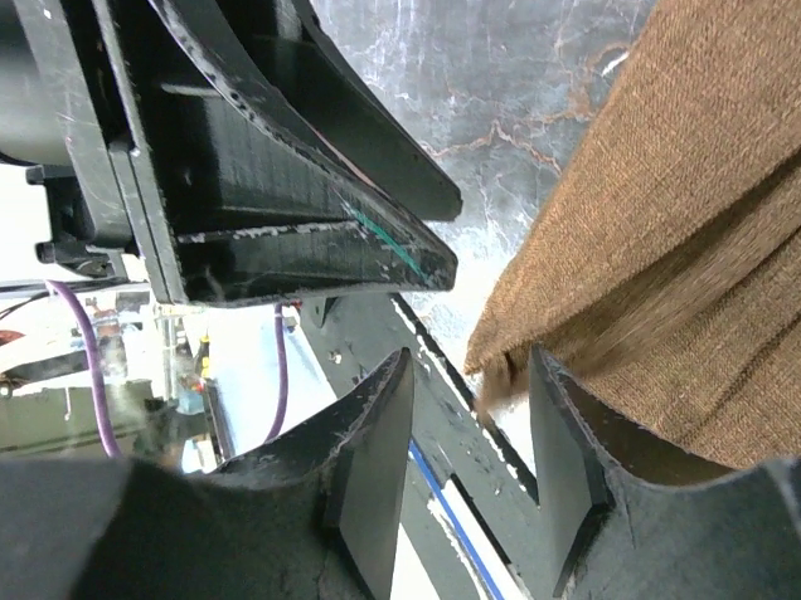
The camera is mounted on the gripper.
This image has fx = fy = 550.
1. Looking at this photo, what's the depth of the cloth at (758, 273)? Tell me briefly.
Looks like 133 mm.
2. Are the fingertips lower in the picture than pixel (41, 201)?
Yes.
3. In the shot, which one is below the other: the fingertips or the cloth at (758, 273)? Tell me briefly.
The fingertips appear below the cloth at (758, 273) in the shot.
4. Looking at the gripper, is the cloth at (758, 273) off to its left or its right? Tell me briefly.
Going by the photo, right.
